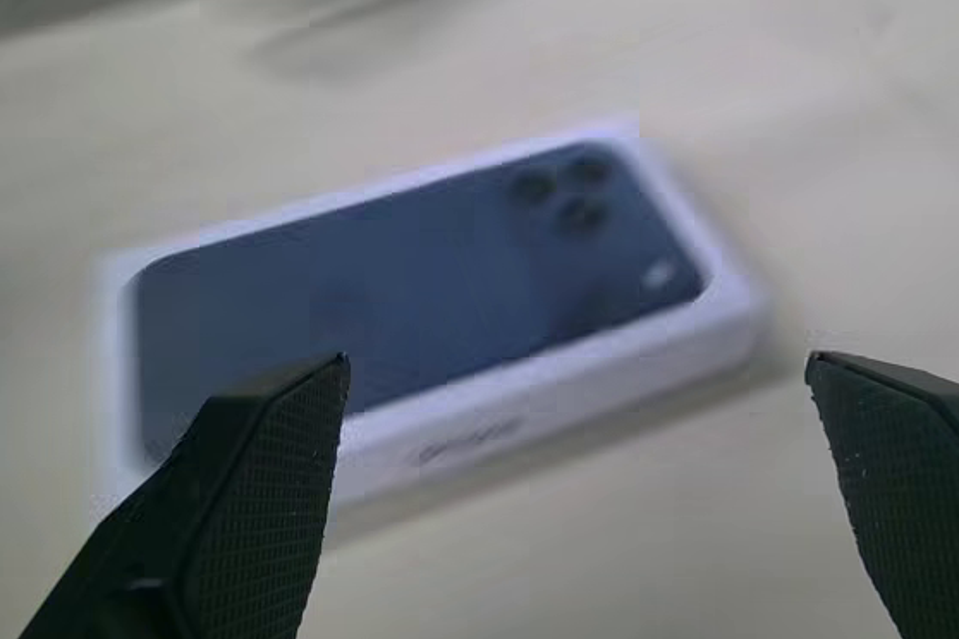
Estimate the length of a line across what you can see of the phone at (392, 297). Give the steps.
True size ≈ 14.7 cm
Opposite edges: (134, 370), (664, 222)
Size in the image = √((664 − 134)² + (370 − 222)²) = 550 px
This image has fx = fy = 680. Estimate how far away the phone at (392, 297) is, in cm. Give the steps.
Distance = focal length × true size ÷ size in the image = 680 × 14.7 ÷ 550 = 18.2 cm
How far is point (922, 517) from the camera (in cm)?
7.4
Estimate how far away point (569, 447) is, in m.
0.177
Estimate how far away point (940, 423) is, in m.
0.072
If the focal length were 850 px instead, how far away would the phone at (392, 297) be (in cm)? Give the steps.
Distance = focal length × true size ÷ size in the image = 850 × 14.7 ÷ 550 = 22.7 cm
